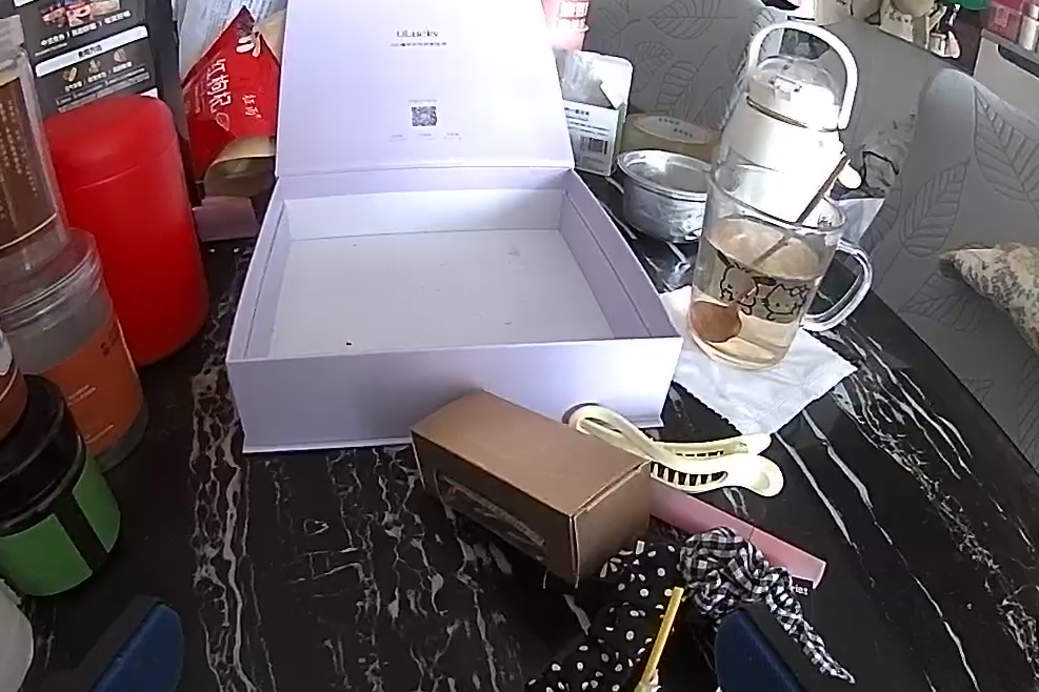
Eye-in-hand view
Using the lilac box near (436,256) as the anchor, which vertical direction in the image is the brown carton near (564,499)? Answer up or down.

Down

In terms of width, is the brown carton near (564,499) smaller than 5 inches?

Yep

From where the camera sits, is the brown carton near (564,499) farther or closer than the lilac box near (436,256)?

Closer

